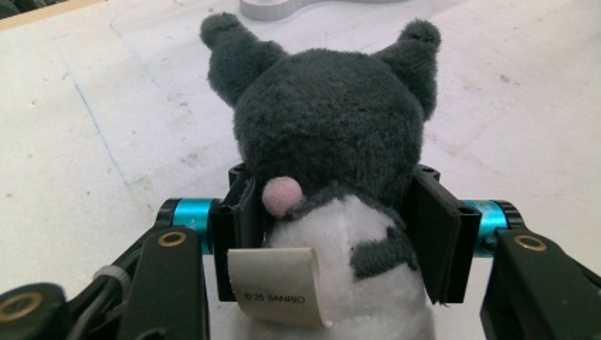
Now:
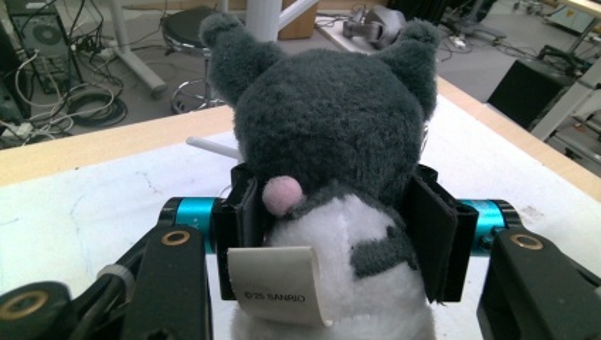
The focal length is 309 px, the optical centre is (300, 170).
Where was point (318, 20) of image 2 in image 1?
out of view
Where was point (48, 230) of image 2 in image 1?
[95, 37]
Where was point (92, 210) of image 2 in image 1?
[128, 22]
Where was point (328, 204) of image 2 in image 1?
moved
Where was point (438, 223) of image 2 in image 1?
on the gripper
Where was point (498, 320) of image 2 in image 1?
on the gripper
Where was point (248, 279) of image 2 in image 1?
on the gripper
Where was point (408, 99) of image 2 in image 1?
on the gripper
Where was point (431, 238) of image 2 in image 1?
on the gripper
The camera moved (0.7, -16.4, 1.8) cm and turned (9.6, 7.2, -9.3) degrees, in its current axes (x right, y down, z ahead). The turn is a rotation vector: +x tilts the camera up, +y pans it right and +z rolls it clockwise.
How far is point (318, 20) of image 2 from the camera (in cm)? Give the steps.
Same point in image 1: out of view, so can't triangulate
Depth by eye ≈ 248.4 cm
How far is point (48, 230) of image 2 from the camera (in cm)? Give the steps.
Same point in image 1: (95, 37)
Lens distortion: small
With the camera's turn undone = (95, 37) rotated by (-9.6, -7.2, 9.3) degrees = (72, 51)
Parallax in y = 51 - 230 = -179 px
Pixels from centre = 51 - 170 = -119 px
Depth = (focal length · move down - pixels from centre · move ahead) / parallax = (309 · (-16.4) - (-119) · 1.8) / (-179) = (-5067.6 - (-214.2)) / (-179) = -4853.4 / (-179) = 27.1 cm
